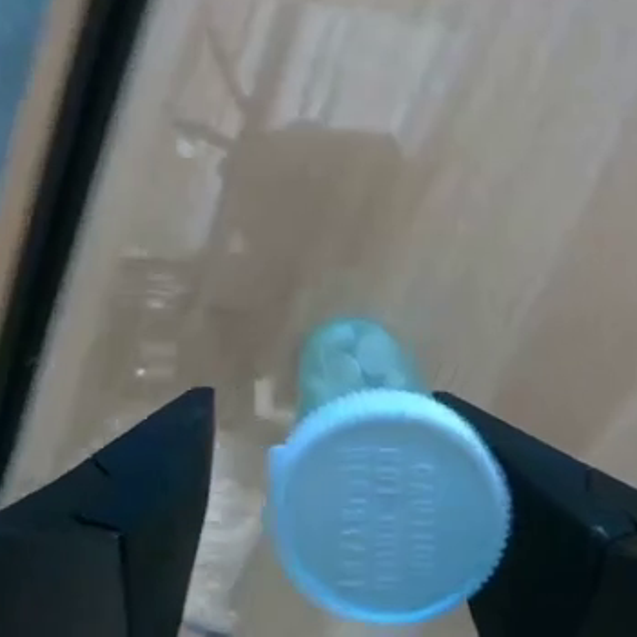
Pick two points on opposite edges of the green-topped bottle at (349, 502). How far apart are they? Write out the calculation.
Actual size ≈ 2.5 cm
Endpoints: (281, 563), (454, 410)
Size in pixels = √((454 - 281)² + (563 - 410)²) = 231 px
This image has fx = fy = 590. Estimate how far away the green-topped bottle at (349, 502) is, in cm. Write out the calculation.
Distance from the camera = focal length · actual size / size in pixels = 590 · 2.5 / 231 = 6.4 cm
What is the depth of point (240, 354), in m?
0.124
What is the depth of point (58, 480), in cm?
6.9
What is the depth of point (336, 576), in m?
0.063
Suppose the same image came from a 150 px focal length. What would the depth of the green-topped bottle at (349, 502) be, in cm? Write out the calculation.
Distance from the camera = focal length · actual size / size in pixels = 150 · 2.5 / 231 = 1.6 cm
